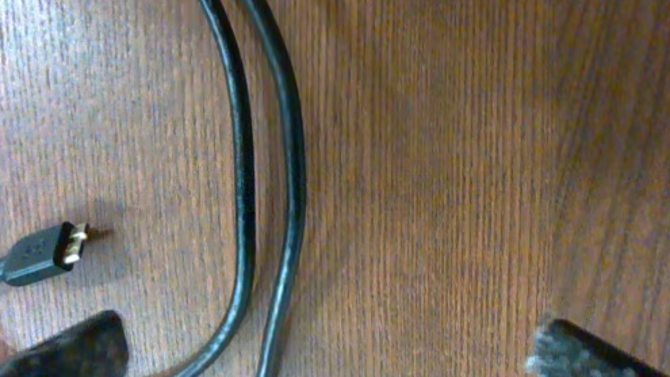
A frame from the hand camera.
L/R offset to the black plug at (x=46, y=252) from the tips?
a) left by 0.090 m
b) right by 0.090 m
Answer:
a
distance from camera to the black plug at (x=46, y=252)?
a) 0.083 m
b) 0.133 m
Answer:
b
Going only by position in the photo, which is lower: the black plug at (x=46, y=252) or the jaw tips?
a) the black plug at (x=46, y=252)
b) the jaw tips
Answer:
b
